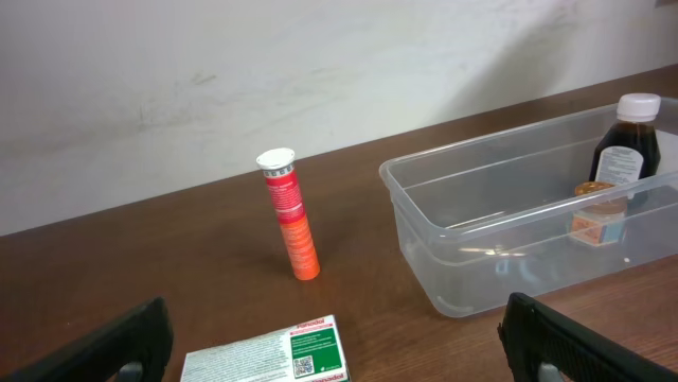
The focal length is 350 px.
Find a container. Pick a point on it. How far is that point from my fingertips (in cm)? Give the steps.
Where the fingertips would meet: pixel (336, 313), depth ≈ 9.5 cm
Container: pixel (485, 202), depth ≈ 38.5 cm
Forward = object depth - fingertip depth = 38.5 - 9.5 = 29.0 cm
Right of the fingertips ≈ 16.4 cm
Down from the fingertips ≈ -2.2 cm
Straight-line distance = √(forward² + right² + down²) = √(29.0² + 16.4² + (-2.2)²) = 33.4 cm
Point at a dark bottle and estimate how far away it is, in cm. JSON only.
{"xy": [627, 157], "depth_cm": 34.6}
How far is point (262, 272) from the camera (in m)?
0.383
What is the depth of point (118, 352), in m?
0.073
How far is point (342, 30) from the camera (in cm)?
56.5
